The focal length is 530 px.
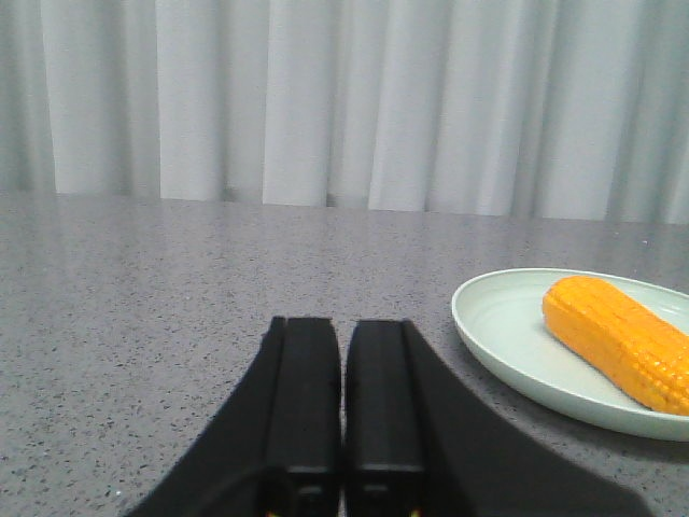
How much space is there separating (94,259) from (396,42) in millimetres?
432

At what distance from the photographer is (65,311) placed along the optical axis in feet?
1.265

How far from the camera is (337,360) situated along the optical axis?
0.100 metres

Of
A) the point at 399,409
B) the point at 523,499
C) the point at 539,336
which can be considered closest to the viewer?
the point at 523,499

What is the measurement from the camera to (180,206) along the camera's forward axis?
2.307 ft

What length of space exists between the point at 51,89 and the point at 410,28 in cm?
46.0

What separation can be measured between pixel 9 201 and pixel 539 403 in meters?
0.673

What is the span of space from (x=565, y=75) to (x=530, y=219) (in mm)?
187

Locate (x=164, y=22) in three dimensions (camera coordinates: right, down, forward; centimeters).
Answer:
(-22.3, -26.1, 65.3)

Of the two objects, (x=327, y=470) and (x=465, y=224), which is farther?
(x=465, y=224)

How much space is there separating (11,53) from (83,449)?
0.623m

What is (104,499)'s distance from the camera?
0.720 feet

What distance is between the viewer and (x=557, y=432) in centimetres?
27.4

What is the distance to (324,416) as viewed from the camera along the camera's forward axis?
0.082 meters

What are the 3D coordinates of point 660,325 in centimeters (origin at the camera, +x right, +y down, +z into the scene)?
(19.2, 5.6, 32.4)

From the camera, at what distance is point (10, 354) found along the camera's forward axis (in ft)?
1.068

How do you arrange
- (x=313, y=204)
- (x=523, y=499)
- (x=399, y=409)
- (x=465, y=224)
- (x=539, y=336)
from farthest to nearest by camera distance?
(x=313, y=204), (x=465, y=224), (x=539, y=336), (x=399, y=409), (x=523, y=499)

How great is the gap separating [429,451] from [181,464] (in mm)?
34

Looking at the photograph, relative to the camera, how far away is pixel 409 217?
70.0cm

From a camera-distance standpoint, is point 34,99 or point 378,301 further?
point 34,99

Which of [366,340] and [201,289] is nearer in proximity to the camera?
[366,340]

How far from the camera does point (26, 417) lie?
268mm

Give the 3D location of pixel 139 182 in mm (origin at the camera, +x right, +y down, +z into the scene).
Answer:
(-292, -74, 750)
